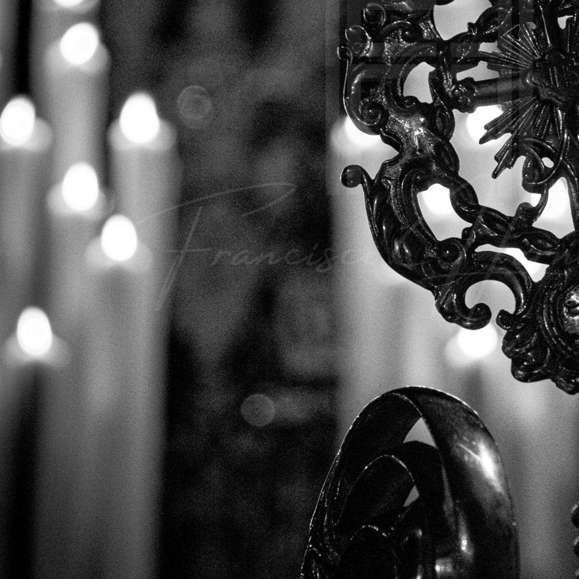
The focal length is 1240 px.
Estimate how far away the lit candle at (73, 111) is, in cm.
270.5
